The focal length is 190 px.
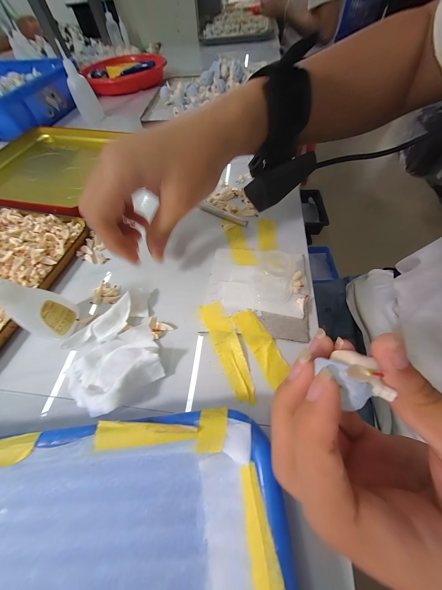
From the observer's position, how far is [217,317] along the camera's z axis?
168mm

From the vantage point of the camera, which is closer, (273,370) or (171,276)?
(273,370)

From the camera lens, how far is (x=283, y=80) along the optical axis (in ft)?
0.44

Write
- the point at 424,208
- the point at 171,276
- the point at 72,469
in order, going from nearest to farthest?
the point at 72,469
the point at 171,276
the point at 424,208

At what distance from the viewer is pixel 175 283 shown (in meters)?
0.19

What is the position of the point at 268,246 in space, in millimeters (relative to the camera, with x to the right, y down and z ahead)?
(51, -52, 209)

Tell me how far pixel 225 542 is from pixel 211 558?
0.036ft

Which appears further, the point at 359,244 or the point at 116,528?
the point at 359,244

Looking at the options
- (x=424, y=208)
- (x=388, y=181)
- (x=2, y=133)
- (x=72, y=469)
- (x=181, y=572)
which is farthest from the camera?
(x=388, y=181)

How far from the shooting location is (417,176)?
56.25 inches

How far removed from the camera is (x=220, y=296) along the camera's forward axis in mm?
179

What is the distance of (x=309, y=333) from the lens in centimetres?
16.0

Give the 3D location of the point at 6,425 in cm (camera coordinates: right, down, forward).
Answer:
(-15.5, 9.5, 14.1)

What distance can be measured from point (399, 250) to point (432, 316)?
5.296 feet

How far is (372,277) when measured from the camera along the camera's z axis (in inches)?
12.99

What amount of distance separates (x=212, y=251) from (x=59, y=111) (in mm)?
526

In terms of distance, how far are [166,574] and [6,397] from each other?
161 mm

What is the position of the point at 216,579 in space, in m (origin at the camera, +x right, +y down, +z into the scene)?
(-0.002, 0.138, 0.095)

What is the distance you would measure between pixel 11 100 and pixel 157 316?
483 millimetres

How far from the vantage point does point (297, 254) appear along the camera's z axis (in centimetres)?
19.9

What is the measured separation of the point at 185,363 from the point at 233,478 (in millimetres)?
75

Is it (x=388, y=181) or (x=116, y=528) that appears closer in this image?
(x=116, y=528)

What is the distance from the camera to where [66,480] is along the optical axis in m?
0.12
